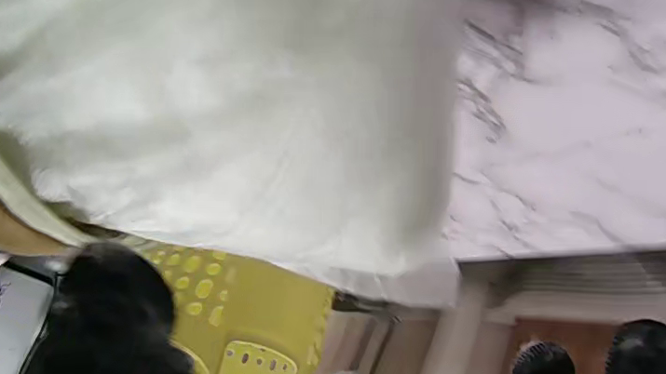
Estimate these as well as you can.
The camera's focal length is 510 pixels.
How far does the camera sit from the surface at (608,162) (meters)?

0.327 meters

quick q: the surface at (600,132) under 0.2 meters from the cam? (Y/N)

N

